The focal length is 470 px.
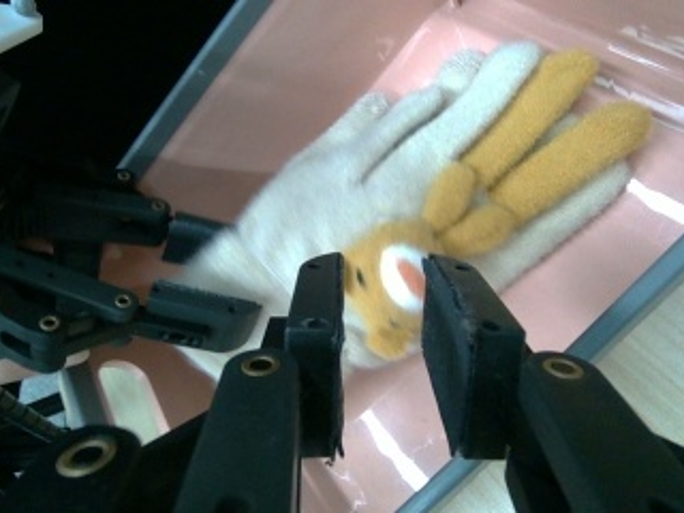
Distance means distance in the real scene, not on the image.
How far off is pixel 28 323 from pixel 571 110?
20.9 centimetres

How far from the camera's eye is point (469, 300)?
0.084m

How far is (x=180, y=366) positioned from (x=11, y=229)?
0.333 ft

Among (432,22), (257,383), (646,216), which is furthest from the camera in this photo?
(432,22)

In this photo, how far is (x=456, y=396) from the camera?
0.080 meters

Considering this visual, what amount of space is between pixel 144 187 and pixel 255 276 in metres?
0.090

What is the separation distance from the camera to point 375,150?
0.662ft

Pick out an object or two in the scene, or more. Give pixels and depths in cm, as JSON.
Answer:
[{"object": "cream glove", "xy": [334, 210], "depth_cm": 18.6}]

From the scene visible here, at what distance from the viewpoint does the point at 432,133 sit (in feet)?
0.644

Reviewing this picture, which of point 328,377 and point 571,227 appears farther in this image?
point 571,227

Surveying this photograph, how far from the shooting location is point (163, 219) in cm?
19.7

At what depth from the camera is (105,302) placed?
149 mm

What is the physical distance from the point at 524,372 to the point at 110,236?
177 millimetres

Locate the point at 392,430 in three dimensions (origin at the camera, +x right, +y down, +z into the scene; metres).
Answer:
(0.022, 0.078, 0.207)

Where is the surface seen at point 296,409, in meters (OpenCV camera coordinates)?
(-0.006, 0.020, 0.060)

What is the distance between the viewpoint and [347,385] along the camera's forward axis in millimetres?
217

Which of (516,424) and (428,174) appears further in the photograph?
(428,174)

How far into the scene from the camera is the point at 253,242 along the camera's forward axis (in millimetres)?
183
